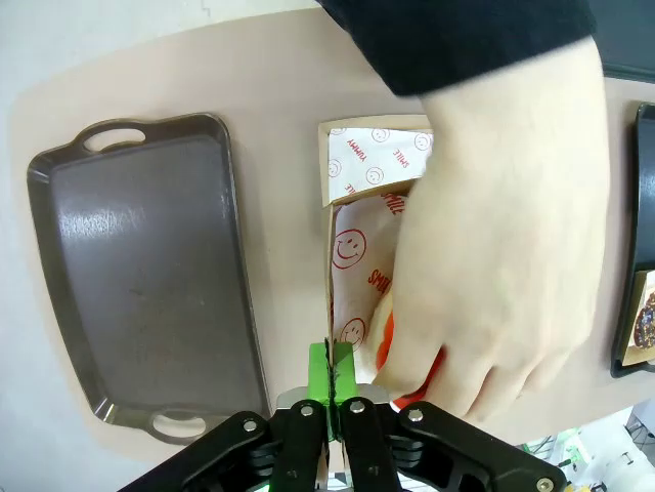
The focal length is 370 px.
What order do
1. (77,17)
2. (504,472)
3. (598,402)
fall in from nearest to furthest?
1. (504,472)
2. (77,17)
3. (598,402)

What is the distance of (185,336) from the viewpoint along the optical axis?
420 mm

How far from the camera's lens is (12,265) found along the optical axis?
0.409m

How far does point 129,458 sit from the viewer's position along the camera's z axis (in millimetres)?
490

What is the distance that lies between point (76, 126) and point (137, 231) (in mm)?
159

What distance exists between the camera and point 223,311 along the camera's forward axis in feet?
1.343

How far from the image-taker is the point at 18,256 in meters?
0.405

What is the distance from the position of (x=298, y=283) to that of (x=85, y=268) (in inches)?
10.89

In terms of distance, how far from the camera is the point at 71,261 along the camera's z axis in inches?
15.82

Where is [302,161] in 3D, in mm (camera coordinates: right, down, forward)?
(-26, -91, 370)

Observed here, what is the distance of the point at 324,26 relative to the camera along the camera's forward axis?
1.097 ft

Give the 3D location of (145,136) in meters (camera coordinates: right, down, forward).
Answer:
(-0.196, -0.123, 0.356)

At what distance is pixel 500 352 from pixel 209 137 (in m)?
0.340

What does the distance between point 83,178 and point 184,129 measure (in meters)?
0.154

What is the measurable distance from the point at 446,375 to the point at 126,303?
1.331 feet

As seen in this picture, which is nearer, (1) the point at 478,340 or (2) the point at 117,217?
(1) the point at 478,340

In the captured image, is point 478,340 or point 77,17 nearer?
point 478,340

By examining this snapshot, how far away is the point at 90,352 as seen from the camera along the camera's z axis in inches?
17.14

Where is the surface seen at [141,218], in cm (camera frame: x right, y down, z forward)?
(-21.1, -3.7, 38.6)

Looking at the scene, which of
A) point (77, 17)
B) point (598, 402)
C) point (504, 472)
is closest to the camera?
point (504, 472)

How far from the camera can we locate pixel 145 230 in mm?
389

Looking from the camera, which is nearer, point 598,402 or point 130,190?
point 130,190

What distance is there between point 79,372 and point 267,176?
38.8cm
